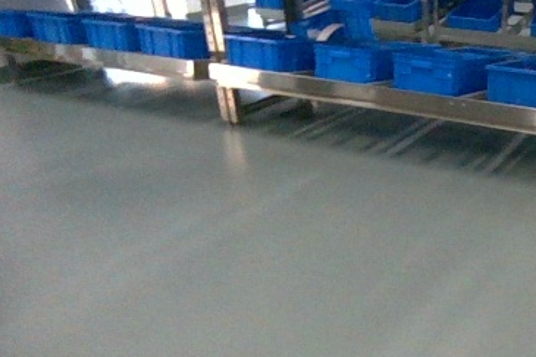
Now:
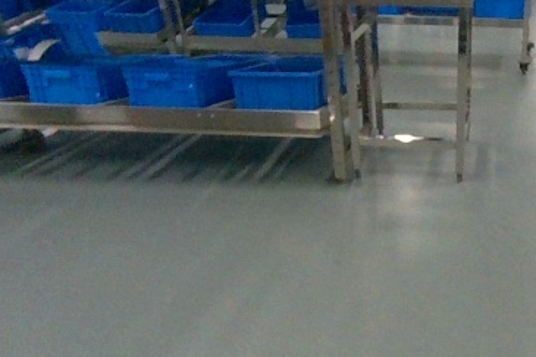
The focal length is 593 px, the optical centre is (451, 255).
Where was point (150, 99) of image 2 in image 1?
[411, 83]
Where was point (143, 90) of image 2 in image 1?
[406, 75]
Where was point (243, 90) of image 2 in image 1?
[495, 84]
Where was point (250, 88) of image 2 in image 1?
[502, 83]
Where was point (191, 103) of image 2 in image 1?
[446, 91]
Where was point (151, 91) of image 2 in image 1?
[413, 77]
